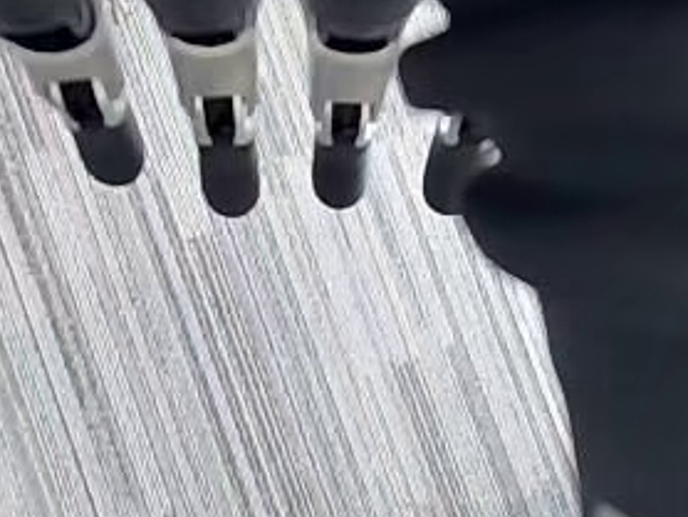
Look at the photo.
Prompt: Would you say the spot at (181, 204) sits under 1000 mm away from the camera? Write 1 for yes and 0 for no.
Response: 1

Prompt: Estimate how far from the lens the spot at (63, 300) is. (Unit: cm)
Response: 59.0 cm

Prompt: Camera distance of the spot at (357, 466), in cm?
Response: 69.7 cm

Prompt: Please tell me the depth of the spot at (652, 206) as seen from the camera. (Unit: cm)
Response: 5.5 cm

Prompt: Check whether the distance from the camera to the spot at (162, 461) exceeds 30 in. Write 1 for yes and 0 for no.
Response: 0

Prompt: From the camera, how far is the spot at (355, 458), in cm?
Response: 69.8 cm

